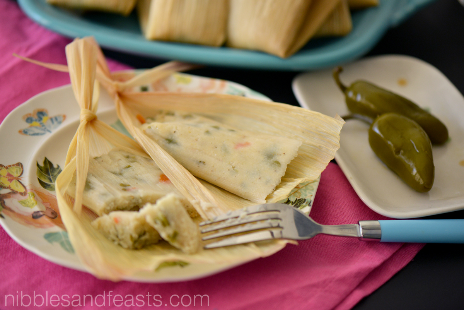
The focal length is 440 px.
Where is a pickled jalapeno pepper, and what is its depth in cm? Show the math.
Location: (389, 103)
Opposite edges: (335, 81), (447, 132)
Size in the image = sqrt((447 - 335)**2 + (132 - 81)**2) = 123 px
Physical size ~ 7.8 cm
Depth = focal length * physical size / size in the image = 440 * 7.8 / 123 = 27.9 cm
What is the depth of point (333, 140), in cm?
23.3
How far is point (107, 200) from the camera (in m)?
0.201
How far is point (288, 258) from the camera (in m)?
0.206
